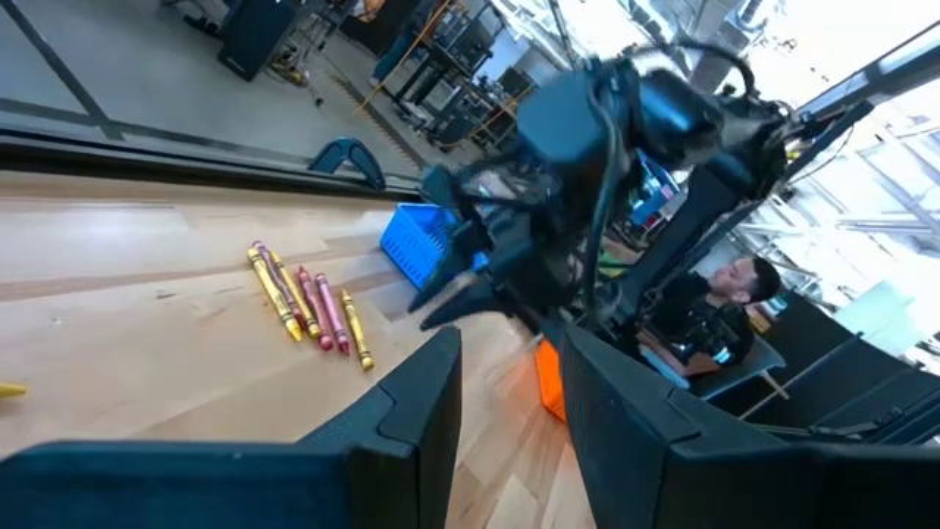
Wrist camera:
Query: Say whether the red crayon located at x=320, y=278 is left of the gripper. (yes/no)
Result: Yes.
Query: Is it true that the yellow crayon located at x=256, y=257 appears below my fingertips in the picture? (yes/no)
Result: No.
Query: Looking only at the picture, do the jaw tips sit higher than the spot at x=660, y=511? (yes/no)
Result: Yes.
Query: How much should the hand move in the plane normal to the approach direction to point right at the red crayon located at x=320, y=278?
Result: 14.7 cm to the left, 9.7 cm down.
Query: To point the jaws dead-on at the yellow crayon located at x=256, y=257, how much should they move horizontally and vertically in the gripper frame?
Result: 18.4 cm to the left, 6.5 cm down.
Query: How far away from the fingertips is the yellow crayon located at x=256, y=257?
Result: 32.6 cm.
